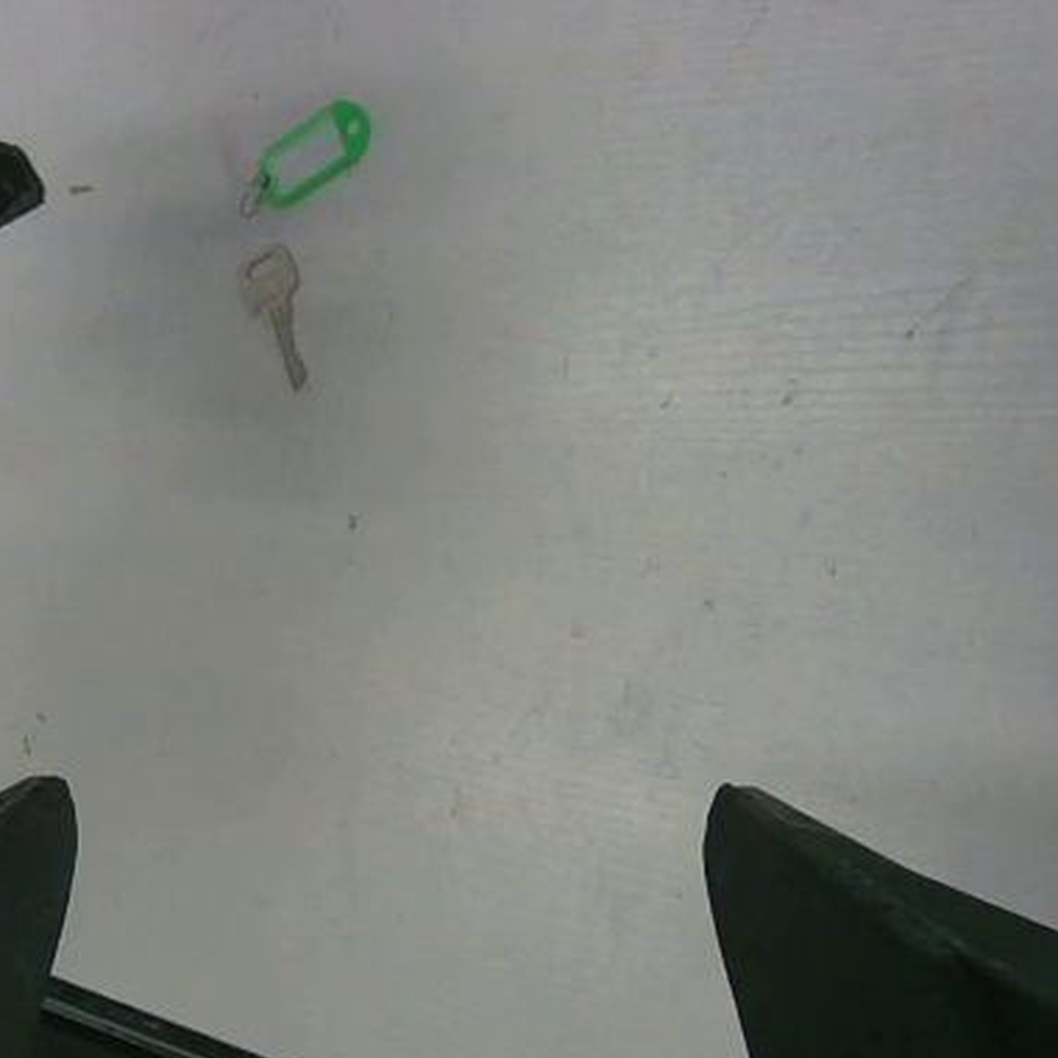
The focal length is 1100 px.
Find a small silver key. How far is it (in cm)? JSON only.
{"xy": [268, 277], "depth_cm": 40.4}
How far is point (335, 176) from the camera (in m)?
0.385
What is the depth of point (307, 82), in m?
0.386
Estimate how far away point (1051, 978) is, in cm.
8.0
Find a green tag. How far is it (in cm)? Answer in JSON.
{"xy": [332, 140], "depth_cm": 38.4}
